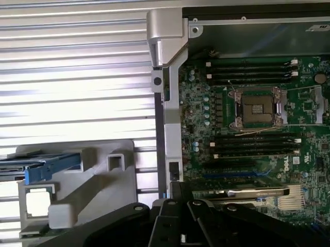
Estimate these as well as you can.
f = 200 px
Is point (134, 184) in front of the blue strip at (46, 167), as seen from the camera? no
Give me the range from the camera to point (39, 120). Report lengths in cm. 37.7
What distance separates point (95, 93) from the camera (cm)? 37.5
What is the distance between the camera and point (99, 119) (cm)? 37.6
